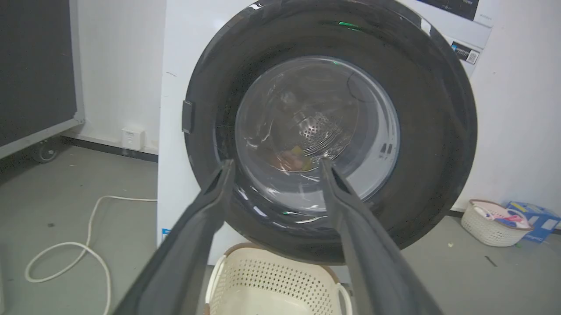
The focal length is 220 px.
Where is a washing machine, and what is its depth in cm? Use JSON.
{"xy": [307, 80], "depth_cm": 44.7}
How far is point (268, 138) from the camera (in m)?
0.508
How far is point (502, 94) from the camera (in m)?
0.972
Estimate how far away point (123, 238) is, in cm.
66.6
